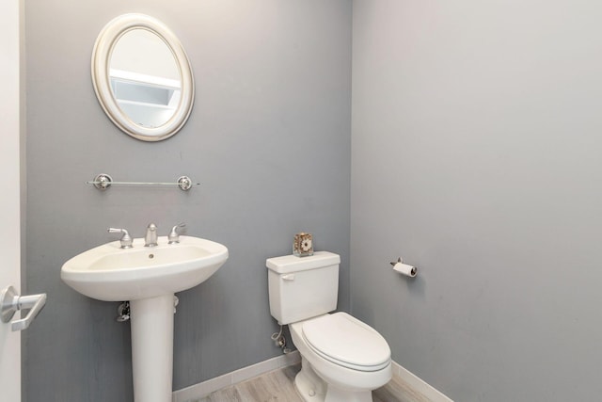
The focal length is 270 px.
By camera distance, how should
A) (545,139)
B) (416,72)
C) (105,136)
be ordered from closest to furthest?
(545,139), (105,136), (416,72)

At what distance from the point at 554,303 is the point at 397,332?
823 mm

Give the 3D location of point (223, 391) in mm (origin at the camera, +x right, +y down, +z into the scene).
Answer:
(-430, 1052, 1507)

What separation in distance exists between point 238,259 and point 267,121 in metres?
0.82

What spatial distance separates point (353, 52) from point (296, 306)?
1.74 m

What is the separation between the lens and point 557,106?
100cm

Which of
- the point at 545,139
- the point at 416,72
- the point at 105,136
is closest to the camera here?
the point at 545,139

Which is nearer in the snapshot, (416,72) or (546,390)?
(546,390)

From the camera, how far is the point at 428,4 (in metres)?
1.42

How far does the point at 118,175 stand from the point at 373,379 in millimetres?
1427

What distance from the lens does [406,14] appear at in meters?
1.53

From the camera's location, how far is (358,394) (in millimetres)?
1264

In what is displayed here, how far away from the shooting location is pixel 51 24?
1.12 m

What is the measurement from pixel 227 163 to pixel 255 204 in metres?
0.29

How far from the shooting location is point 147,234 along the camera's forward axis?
123cm

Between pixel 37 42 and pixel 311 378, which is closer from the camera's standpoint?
pixel 37 42

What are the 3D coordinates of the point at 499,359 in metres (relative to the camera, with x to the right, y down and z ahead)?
(0.85, 0.68, 1.16)

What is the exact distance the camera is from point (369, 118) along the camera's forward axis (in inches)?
71.0

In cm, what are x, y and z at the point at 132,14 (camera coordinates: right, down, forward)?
(-78, -86, 125)

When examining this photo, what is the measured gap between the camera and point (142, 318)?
107 centimetres

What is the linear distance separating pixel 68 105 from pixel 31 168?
294 mm

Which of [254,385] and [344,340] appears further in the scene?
[254,385]

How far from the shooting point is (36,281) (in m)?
1.12
